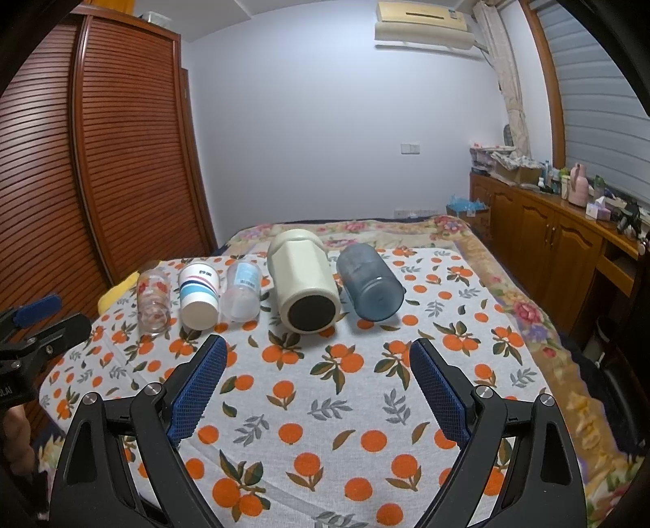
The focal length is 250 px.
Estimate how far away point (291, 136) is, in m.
1.950
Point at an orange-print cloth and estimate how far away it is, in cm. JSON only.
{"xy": [319, 429], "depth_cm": 17.9}
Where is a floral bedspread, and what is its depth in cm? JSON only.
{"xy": [393, 235], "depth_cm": 124.9}
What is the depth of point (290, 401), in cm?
20.7
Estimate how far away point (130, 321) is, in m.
0.331
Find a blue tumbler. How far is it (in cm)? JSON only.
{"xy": [375, 292], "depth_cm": 27.5}
